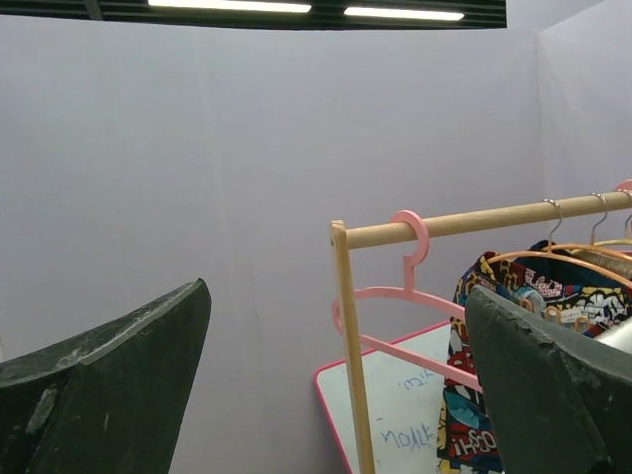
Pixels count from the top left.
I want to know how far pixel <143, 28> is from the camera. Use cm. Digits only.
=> 76.7
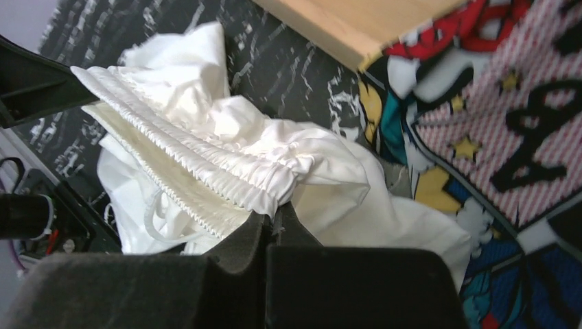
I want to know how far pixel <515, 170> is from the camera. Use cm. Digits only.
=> 17.8
